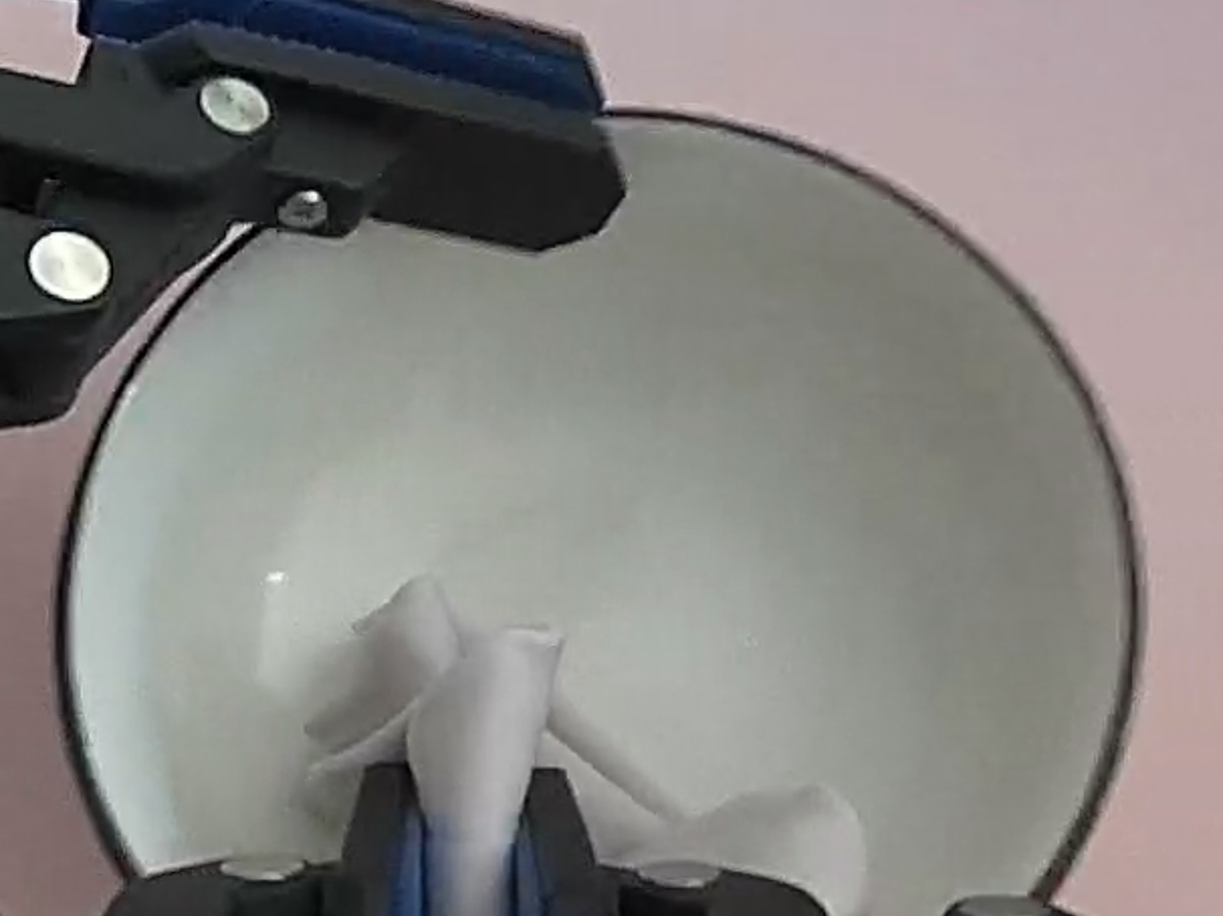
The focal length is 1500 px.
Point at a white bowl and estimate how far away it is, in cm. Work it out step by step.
Location: (767, 442)
Edge pixels: (88, 468), (1135, 558)
Span in the image = sqrt((1135 - 88)^2 + (558 - 468)^2) = 1051 px
True span ≈ 10.9 cm
Distance from the camera = focal length * true span / span in the image = 1500 * 10.9 / 1051 = 15.6 cm
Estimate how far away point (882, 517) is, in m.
0.16
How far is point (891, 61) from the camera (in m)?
0.23
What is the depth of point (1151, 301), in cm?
20.6
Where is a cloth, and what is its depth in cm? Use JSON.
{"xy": [455, 699], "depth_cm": 13.1}
